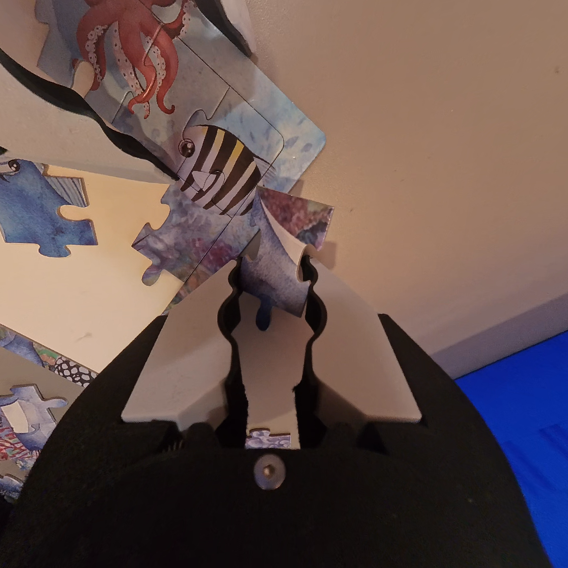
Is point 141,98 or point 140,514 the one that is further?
point 141,98

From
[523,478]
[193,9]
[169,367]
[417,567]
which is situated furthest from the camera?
[523,478]

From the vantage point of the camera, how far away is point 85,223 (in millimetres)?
139

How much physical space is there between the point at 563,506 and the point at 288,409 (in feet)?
0.460

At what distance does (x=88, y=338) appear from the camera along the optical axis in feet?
0.543

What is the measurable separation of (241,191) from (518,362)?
0.205m

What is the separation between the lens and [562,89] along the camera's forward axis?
0.132m

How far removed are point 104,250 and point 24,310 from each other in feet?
0.220

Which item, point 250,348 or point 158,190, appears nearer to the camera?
point 158,190

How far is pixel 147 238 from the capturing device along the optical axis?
0.144 metres

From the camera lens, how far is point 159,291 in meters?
0.157

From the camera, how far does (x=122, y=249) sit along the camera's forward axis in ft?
0.479

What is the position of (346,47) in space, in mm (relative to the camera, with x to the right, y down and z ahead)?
(27, -103, 120)

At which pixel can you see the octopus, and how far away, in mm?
(129, 34), 112 mm

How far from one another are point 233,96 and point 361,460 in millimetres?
144

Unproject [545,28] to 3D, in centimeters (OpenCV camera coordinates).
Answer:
(11.3, -11.1, 12.3)

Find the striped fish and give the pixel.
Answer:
(223, 177)

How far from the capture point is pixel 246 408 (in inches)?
7.70

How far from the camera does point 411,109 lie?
13.1cm
